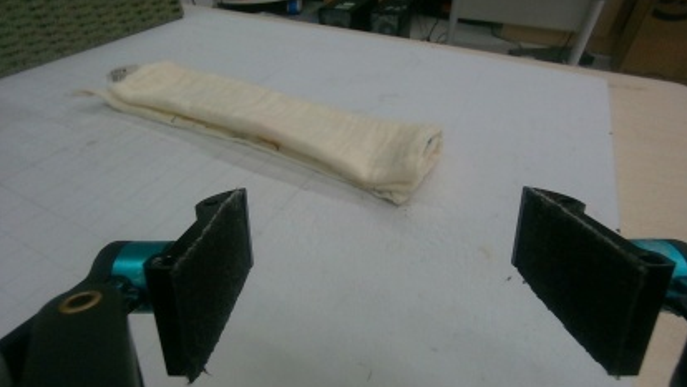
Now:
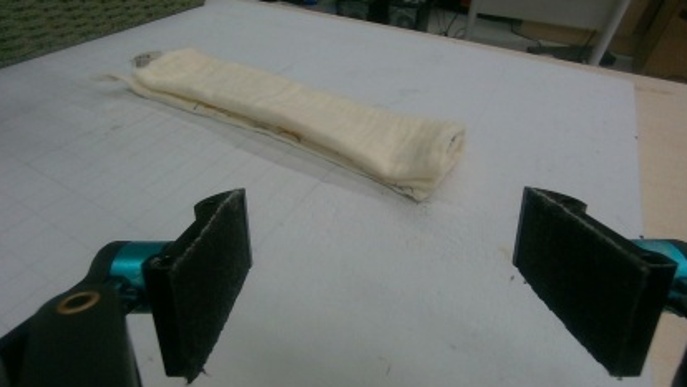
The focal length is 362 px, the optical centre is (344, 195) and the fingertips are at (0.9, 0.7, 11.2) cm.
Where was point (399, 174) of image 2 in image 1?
[377, 178]
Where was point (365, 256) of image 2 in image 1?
[346, 262]
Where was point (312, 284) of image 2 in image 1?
[293, 292]
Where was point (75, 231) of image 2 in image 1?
[48, 250]
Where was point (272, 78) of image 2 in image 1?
[251, 88]
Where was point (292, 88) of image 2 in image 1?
[271, 97]
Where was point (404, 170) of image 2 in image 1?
[382, 174]
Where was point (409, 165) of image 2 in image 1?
[387, 169]
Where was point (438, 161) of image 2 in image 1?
[416, 164]
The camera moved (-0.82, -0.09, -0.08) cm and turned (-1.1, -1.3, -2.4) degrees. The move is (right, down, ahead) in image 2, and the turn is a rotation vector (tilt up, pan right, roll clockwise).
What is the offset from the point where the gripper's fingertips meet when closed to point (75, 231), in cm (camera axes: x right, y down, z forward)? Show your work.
Match in image 1: (48, 250)
Lens distortion: small
With the camera's turn undone = (48, 250) rotated by (1.1, 1.3, 2.4) degrees = (60, 230)
Shift in x = 60 − 75 = -15 px
Pixels from centre = 60 − 344 = -284 px
Depth = (focal length × move right − pixels from centre × move ahead) ÷ shift = (362 × (-0.82) − (-284) × (-0.08)) ÷ (-15) = (-296.84 − 22.72) ÷ (-15) = -319.56 ÷ (-15) = 21.3 cm
Right of the camera ≈ -16.0 cm
Down from the camera ≈ 2.2 cm
Offset = (right, down, depth) − fingertips = (-16.0, 2.2, 21.3) − (0.9, 0.7, 11.2) = (-16.9, 1.5, 10.1) cm
Between the fingers? no
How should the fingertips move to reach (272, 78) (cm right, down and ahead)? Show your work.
Match in image 1: (251, 88)
Lens distortion: small
With the camera's turn undone = (251, 88) rotated by (1.1, 1.3, 2.4) degrees = (264, 77)
Shift in x = 264 − 272 = -8 px, too small to triangulate
Depth ≈ 33.0 cm
Right of the camera = (x − centre x) × depth ÷ focal length = (272 − 344) × 33.0 ÷ 362 = -6.6 cm
Down from the camera = (y − centre y) × depth ÷ focal length = (78 − 195) × 33.0 ÷ 362 = -10.7 cm
Offset = (right, down, depth) − fingertips = (-6.6, -10.7, 33.0) − (0.9, 0.7, 11.2) = (-7.5, -11.4, 21.8) cm
Between the fingers? no
